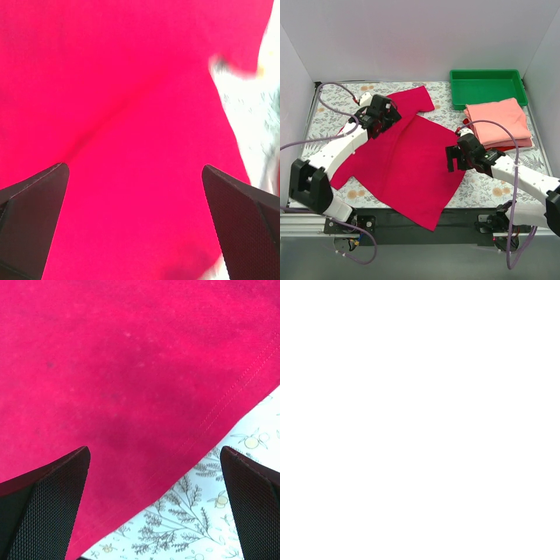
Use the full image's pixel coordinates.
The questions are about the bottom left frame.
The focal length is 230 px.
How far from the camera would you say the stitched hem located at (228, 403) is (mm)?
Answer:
181
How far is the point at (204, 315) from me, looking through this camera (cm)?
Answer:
16.9
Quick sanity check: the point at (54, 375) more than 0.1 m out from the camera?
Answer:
Yes
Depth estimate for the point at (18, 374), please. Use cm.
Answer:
21.1
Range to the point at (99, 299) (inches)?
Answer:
7.1
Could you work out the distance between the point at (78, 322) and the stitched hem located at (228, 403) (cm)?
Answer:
13.8
